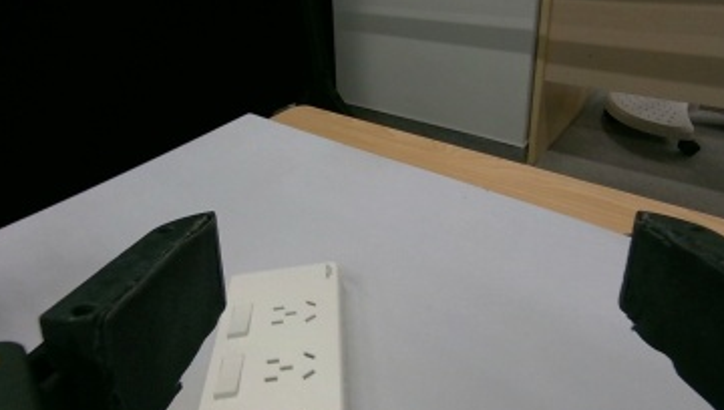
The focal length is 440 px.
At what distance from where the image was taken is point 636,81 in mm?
1258

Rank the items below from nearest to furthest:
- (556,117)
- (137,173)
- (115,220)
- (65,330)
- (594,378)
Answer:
(65,330)
(594,378)
(115,220)
(137,173)
(556,117)

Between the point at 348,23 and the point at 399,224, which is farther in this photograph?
the point at 348,23

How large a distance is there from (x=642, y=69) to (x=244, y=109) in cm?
122.1

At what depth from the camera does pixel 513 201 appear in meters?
0.421

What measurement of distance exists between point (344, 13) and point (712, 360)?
1860mm

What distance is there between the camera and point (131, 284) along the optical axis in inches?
2.63

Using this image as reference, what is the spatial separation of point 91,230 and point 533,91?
4.498 ft

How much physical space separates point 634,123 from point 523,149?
46.6 centimetres

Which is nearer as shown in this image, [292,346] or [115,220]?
[292,346]

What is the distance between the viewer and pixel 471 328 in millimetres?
308

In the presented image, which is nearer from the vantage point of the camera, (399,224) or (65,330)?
(65,330)

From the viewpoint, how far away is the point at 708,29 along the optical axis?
3.611 ft

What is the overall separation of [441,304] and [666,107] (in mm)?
1770

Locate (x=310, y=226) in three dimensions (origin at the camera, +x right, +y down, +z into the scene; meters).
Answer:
(-0.049, 0.021, 0.432)

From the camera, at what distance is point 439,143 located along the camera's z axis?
1.889 feet

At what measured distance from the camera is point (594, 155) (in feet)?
5.236

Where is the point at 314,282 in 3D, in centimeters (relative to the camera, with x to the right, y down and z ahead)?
(-3.5, 5.8, 33.3)

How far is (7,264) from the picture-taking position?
1.437ft

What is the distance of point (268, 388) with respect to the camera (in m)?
0.264

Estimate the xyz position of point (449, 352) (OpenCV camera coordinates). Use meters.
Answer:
(0.060, 0.100, 0.295)

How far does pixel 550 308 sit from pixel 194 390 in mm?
254

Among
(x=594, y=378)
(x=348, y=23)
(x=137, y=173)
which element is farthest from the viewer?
(x=348, y=23)
